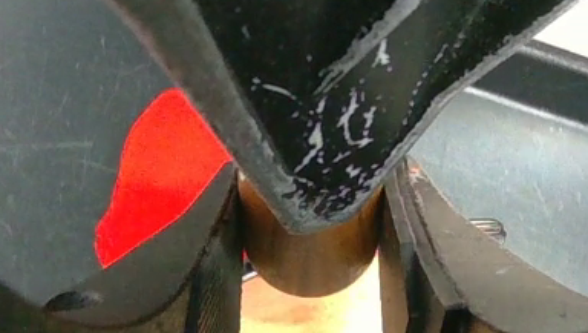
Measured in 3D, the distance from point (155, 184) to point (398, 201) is 11.5 centimetres.
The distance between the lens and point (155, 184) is 21.6 centimetres.
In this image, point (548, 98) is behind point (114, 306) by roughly 14.4 centimetres.
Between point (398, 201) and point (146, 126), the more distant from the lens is point (146, 126).
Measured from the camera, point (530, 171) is 22.2 centimetres away.
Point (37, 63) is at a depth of 21.9 centimetres.
